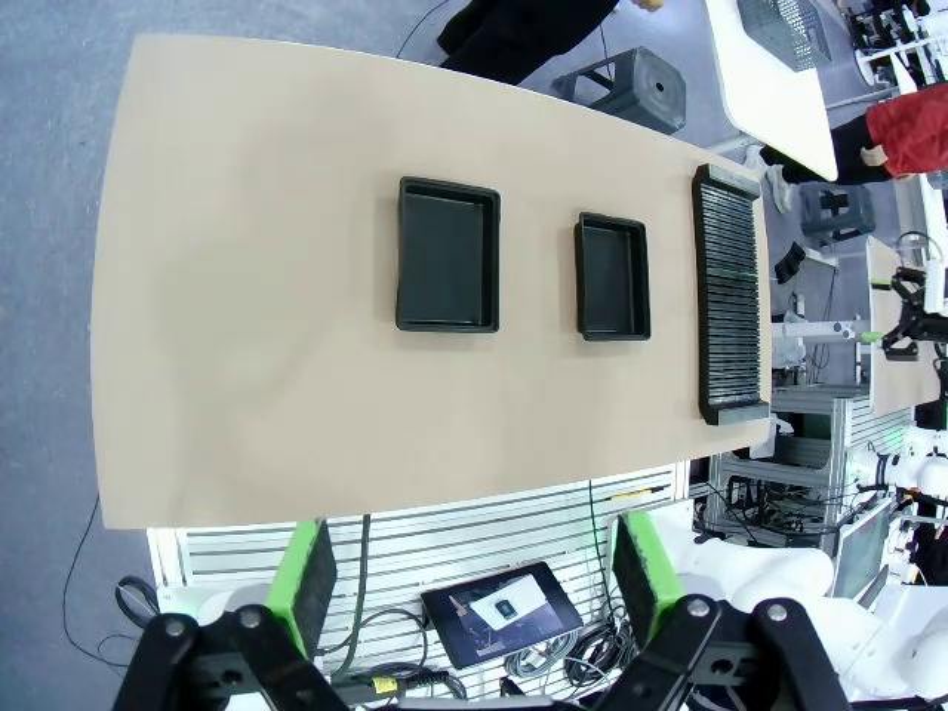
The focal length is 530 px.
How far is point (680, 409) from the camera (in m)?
0.897
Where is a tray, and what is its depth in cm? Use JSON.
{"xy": [449, 221], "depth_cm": 67.9}
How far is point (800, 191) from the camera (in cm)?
273.1
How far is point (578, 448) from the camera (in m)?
0.787
